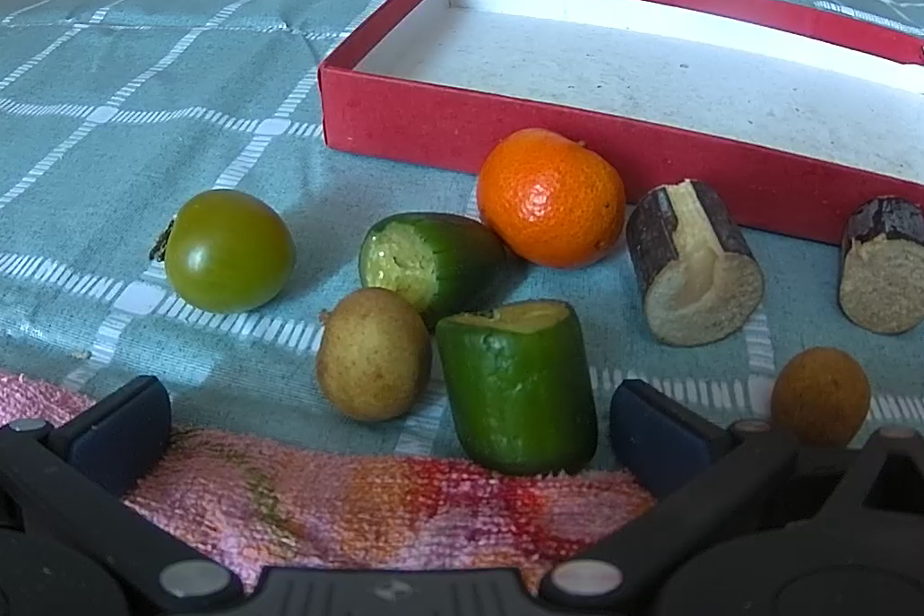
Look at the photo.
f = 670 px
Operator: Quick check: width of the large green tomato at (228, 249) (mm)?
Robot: 35 mm
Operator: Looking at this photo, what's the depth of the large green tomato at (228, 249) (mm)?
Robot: 169 mm
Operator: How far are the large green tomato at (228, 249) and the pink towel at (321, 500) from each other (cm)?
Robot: 7.4 cm
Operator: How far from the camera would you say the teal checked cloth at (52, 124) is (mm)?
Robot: 280 mm
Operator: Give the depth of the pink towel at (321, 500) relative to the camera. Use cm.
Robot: 11.9 cm
